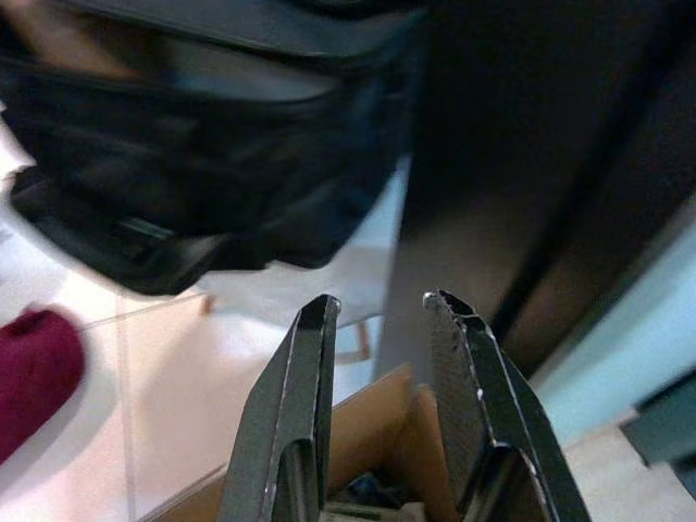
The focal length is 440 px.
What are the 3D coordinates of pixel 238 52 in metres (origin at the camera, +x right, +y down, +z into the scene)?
(-0.083, -0.147, 0.319)

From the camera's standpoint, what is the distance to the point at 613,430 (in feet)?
2.736

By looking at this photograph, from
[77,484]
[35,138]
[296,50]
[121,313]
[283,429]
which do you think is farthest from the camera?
[121,313]

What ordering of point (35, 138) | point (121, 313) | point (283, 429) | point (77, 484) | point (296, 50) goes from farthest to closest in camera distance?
point (121, 313) → point (77, 484) → point (35, 138) → point (296, 50) → point (283, 429)

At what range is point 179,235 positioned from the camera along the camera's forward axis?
479mm

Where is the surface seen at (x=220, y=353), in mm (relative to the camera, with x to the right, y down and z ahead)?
(-262, 191, 875)

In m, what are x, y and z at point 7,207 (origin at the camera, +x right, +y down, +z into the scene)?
(-0.369, -0.053, 0.472)

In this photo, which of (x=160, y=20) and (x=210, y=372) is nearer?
(x=160, y=20)

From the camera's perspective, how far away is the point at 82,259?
0.513 meters

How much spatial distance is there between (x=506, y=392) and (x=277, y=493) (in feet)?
0.132

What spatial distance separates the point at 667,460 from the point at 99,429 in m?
1.030

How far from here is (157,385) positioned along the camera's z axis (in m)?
0.840

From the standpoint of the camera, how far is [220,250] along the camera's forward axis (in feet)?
1.541

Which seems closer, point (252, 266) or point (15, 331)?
point (252, 266)

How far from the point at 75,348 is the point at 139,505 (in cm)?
32.1

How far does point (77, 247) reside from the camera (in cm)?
50.7

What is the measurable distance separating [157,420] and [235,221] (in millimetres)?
541

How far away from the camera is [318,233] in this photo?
0.499 m

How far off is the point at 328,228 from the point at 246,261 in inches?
3.92

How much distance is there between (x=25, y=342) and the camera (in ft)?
2.575

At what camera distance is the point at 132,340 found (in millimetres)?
893

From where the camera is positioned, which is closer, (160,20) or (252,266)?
(160,20)
